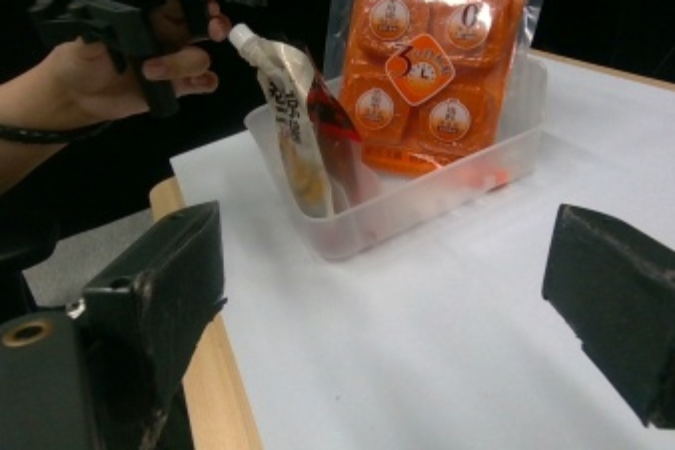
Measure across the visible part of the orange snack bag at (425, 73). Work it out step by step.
Real size ≈ 14.7 cm
Endpoints: (342, 73), (508, 73)
Size in pixels = 508 − 342 = 166 px
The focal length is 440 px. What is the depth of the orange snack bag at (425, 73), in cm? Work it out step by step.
Depth = focal length × real size ÷ size in pixels = 440 × 14.7 ÷ 166 = 39.0 cm
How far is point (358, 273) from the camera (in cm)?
33.5
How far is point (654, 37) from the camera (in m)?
1.34
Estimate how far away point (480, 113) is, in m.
0.38
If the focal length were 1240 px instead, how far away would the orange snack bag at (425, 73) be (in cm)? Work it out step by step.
Depth = focal length × real size ÷ size in pixels = 1240 × 14.7 ÷ 166 = 109.8 cm
